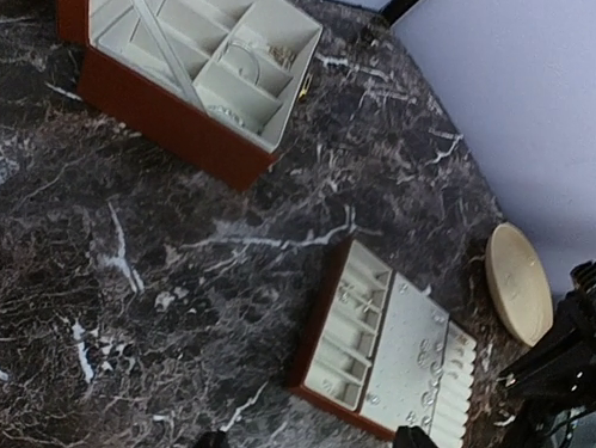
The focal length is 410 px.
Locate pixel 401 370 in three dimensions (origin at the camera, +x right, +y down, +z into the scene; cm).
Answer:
(9.4, 13.3, 34.8)

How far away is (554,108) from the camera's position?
2.039ft

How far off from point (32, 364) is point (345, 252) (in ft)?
0.89

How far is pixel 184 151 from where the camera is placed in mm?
329

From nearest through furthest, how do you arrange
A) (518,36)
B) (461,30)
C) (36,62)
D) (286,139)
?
1. (36,62)
2. (286,139)
3. (518,36)
4. (461,30)

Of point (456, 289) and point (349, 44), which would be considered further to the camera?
point (349, 44)

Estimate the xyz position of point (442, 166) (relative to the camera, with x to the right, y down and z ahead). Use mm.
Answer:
(220, -88, 596)

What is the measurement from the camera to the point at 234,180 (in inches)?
13.59

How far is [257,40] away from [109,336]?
369mm

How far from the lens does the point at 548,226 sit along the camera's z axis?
677 millimetres

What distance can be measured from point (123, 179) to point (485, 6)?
28.72 inches

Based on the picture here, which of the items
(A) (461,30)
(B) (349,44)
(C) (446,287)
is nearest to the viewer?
(C) (446,287)

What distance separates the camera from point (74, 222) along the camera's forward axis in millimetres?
262

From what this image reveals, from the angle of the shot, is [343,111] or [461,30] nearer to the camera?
[343,111]

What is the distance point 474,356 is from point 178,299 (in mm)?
334

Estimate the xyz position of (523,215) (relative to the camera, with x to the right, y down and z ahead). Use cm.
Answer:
(43.4, -1.8, 70.9)

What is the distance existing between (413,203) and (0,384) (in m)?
0.47

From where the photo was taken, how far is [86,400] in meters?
0.22

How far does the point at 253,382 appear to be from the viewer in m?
0.29

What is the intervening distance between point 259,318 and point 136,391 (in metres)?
0.11

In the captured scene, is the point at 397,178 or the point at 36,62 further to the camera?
the point at 397,178

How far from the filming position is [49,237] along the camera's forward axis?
0.810 ft

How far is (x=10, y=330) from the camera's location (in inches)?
8.17
